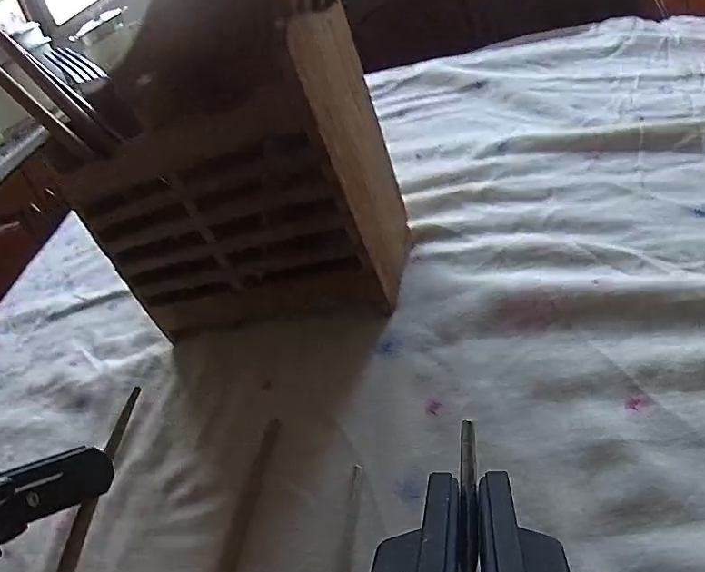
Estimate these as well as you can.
Could you estimate how far the point at (570, 540) is from the camera?
A: 6 inches
B: 12 inches
A
Could you estimate how far the point at (591, 567) is from the camera? Roughly is fine.
5 inches.
Could you estimate how far the point at (488, 255) is from the camera?
A: 4 inches
B: 6 inches
C: 10 inches
C
Could you estimate how far the point at (216, 403) is from the camera?
A: 10 inches
B: 15 inches
C: 24 inches
D: 6 inches
A
Could you estimate how far the point at (376, 169) is from the camera?
A: 10 inches
B: 18 inches
C: 5 inches
A
